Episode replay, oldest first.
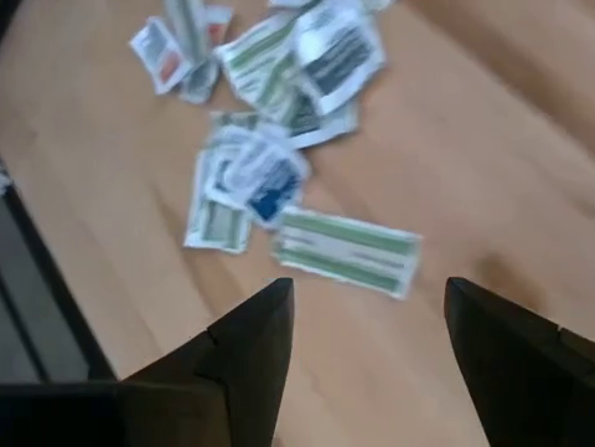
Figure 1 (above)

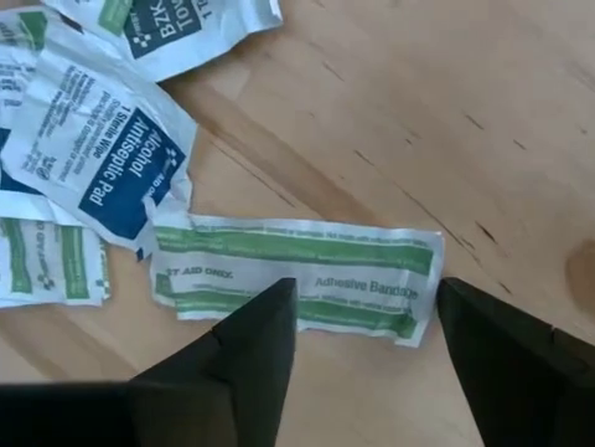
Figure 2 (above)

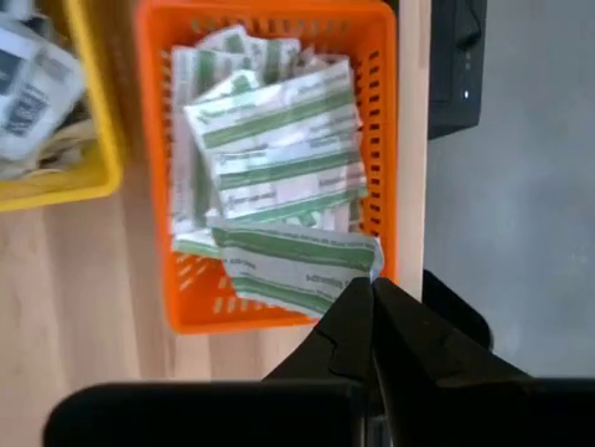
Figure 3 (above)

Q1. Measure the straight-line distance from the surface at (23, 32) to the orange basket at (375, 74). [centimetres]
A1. 16.3 cm

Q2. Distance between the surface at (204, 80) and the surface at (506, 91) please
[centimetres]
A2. 107.0 cm

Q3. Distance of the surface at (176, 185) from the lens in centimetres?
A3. 19.4 cm

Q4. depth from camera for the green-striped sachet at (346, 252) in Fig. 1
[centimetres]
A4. 22.0 cm

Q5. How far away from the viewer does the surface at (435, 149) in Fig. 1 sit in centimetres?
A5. 19.7 cm

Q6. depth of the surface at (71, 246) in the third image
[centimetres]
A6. 24.8 cm

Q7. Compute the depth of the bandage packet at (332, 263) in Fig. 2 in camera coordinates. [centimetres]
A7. 10.9 cm

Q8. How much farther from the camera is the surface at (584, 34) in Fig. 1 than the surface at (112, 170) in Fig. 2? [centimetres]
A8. 5.1 cm

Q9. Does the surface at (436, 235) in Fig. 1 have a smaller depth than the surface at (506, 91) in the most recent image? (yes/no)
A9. yes

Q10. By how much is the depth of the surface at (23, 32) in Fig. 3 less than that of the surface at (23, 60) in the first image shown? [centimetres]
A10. 19.2 cm

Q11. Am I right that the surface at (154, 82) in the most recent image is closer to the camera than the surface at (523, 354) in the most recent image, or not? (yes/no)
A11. yes

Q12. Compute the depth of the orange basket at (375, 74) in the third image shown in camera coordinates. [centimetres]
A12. 19.5 cm

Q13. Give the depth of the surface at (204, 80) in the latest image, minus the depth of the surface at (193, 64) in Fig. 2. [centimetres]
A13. 8.9 cm

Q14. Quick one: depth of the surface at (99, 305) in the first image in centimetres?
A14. 32.6 cm

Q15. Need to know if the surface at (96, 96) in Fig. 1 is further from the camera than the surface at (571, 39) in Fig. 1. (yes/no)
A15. yes

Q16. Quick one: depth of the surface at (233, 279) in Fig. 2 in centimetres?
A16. 11.7 cm

